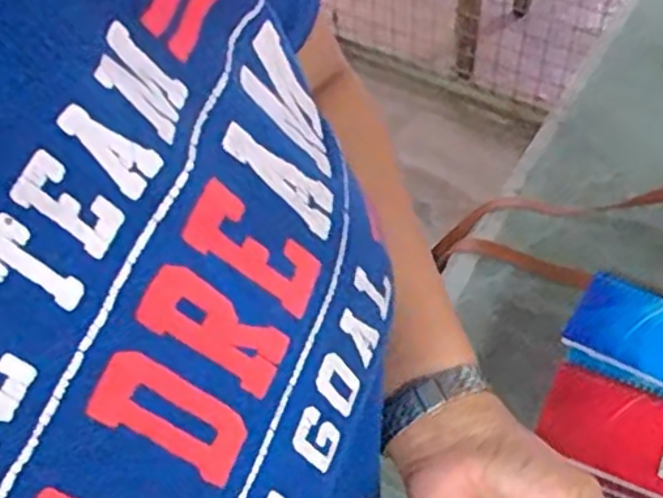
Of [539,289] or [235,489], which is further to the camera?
[539,289]

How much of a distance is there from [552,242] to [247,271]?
0.565 meters

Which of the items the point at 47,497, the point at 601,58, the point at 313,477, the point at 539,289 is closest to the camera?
the point at 47,497

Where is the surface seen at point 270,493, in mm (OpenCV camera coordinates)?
(-19, 80, 252)

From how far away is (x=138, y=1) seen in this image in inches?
9.29

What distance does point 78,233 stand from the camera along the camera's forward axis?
222 mm

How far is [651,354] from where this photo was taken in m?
0.628

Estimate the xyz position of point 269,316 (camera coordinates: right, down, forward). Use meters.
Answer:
(-0.020, 0.023, 0.257)

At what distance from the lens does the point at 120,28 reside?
233 mm

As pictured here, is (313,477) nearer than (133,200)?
No

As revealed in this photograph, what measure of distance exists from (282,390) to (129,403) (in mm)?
53

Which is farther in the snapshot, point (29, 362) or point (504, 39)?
point (504, 39)

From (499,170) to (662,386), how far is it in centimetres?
136.6

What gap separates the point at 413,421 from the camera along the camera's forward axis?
1.214 feet

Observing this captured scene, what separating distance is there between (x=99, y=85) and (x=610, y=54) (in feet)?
2.685

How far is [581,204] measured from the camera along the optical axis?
79.5 cm

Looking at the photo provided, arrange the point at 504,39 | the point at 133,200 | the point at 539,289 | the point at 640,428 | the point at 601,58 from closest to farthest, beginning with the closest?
1. the point at 133,200
2. the point at 640,428
3. the point at 539,289
4. the point at 601,58
5. the point at 504,39

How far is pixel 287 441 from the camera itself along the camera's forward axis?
0.849 feet

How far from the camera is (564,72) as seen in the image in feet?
5.805

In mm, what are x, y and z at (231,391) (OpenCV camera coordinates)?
(-31, 45, 247)

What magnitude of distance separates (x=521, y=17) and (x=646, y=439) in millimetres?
1378

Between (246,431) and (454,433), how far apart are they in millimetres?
145

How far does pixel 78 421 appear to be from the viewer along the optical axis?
215 mm
